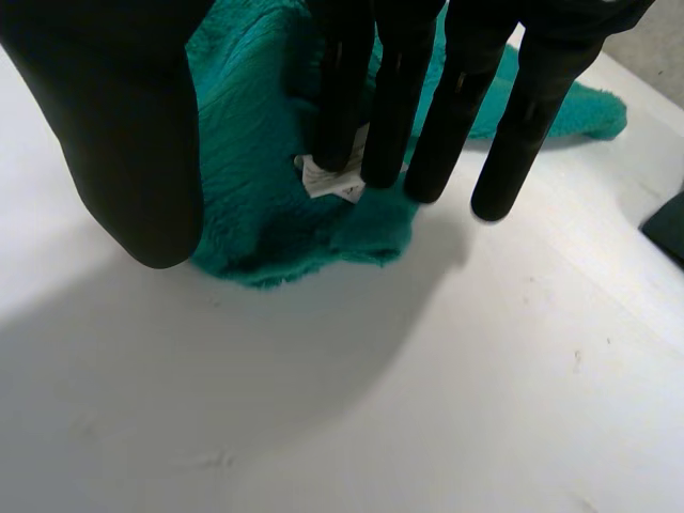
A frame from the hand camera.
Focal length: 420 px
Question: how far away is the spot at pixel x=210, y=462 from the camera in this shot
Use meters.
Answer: 0.101 meters

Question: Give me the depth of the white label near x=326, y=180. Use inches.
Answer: 5.4 inches

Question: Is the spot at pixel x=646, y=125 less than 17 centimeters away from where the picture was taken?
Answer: No

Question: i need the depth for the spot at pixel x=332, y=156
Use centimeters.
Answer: 13.1 centimeters

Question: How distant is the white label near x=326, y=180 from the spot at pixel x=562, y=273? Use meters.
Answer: 0.122 meters

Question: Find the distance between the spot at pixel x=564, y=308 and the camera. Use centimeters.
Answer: 17.4 centimeters

